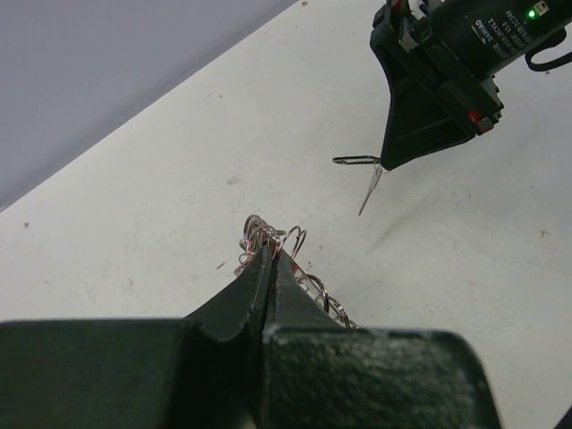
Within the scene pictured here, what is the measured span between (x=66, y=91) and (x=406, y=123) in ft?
1.744

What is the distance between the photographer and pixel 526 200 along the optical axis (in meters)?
0.408

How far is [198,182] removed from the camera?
1.709 ft

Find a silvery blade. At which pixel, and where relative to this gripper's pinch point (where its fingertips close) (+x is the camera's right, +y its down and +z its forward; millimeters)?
[369,189], offset (115, -54, 305)

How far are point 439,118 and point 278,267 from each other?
0.187 m

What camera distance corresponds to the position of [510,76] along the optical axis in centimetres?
50.3

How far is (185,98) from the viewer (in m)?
0.621

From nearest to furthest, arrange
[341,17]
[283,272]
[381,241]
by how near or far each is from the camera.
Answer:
[283,272] < [381,241] < [341,17]

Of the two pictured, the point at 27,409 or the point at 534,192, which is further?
the point at 534,192

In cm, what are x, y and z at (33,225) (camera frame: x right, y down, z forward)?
(-39.4, 1.1, 54.6)

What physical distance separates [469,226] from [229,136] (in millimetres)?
365

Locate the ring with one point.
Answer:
(315, 291)

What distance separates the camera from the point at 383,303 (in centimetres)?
38.4

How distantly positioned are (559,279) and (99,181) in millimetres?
629

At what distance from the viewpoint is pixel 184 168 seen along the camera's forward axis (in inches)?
21.27

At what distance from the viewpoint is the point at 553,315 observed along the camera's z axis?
346 millimetres

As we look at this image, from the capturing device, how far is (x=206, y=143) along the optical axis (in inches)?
21.93

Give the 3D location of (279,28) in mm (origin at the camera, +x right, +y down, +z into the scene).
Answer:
(-9, -365, 669)

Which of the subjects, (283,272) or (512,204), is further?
(512,204)
